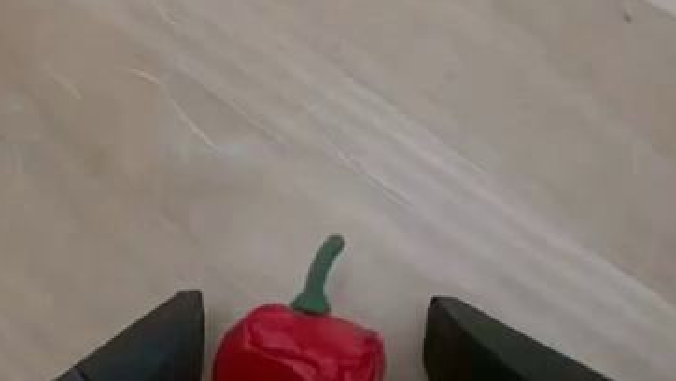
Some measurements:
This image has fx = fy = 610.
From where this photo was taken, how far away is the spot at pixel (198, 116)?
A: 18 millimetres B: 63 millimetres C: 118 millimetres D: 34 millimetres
C

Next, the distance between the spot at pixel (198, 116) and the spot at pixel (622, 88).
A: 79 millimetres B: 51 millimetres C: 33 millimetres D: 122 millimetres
A

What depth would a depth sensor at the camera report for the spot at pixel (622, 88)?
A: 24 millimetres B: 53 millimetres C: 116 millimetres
C

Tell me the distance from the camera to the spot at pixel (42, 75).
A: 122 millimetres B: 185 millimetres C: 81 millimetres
A

